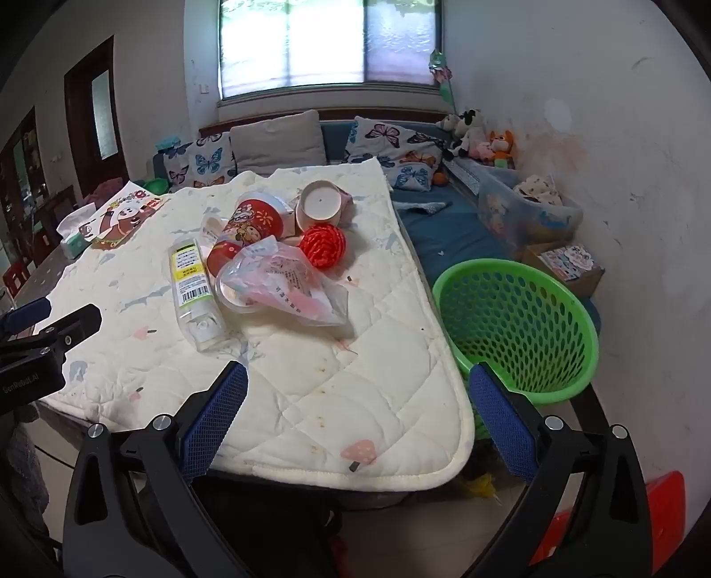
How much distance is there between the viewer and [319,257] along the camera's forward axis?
32.6 centimetres

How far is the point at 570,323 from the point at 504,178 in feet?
3.146

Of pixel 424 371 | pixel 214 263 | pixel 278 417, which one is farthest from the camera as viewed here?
pixel 214 263

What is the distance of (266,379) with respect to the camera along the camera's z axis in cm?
22.6

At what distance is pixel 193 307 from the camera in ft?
0.723

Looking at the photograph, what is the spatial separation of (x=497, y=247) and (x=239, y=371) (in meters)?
1.068

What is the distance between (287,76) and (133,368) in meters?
2.650

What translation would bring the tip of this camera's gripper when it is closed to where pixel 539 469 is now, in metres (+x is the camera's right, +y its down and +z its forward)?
(0.044, 0.009, -0.084)

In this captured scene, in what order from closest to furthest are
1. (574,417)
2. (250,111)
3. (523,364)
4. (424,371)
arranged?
(424,371), (523,364), (574,417), (250,111)

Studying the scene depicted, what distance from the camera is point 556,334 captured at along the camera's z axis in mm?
379

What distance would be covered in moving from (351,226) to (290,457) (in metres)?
0.355

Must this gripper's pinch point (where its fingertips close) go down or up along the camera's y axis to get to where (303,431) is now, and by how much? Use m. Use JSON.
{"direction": "down", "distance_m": 0.076}

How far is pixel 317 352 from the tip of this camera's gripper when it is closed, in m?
0.131

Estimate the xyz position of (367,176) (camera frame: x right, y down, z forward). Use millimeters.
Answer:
(22, -262, 617)

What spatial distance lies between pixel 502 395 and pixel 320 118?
7.103 feet

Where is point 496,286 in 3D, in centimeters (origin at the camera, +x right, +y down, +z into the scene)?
(24.6, 0.0, 44.4)

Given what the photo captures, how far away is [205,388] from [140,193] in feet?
2.382

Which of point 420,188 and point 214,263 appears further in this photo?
point 420,188

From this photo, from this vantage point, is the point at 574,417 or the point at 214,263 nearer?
the point at 214,263

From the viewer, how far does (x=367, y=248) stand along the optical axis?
15.35 inches

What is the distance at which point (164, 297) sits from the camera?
0.310 metres

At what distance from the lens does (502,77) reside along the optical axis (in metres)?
1.050

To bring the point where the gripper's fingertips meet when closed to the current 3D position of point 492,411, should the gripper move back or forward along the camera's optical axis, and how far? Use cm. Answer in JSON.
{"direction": "back", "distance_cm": 4.4}

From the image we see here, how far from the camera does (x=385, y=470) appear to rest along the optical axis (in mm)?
168

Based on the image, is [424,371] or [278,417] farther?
[424,371]

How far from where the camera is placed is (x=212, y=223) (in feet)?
1.194

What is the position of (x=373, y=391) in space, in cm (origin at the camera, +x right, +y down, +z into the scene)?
(1.3, 8.9, 22.0)
